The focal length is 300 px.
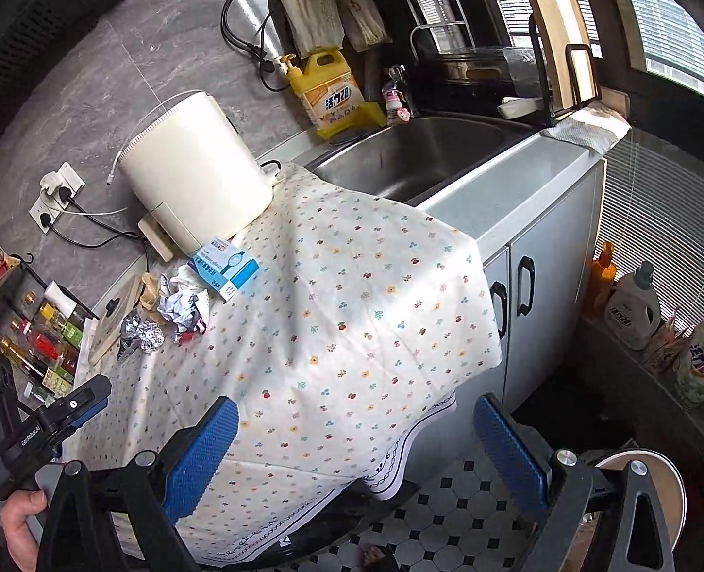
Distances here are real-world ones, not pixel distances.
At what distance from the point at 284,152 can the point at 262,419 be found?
0.64 m

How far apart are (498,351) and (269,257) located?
0.32 m

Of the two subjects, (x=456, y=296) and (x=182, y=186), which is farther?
(x=182, y=186)

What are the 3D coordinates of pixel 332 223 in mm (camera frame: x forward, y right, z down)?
(356, -24, -76)

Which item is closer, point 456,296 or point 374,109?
point 456,296

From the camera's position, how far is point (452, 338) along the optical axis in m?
0.30

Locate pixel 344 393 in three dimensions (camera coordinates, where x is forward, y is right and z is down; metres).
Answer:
(0.260, -0.007, 0.098)

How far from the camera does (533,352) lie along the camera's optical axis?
1.905 ft

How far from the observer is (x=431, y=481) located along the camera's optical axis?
34.06 inches

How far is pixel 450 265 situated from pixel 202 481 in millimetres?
247

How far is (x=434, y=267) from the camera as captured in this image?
10.22 inches

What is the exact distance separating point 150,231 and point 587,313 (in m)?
1.10

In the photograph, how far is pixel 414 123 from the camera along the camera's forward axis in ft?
1.87

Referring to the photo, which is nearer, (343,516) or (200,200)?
(200,200)

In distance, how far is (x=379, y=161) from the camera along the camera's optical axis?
632mm

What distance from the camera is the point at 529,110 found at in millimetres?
333

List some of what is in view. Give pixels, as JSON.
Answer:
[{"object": "bin", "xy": [665, 508]}]

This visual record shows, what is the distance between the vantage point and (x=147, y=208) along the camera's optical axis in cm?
42.0
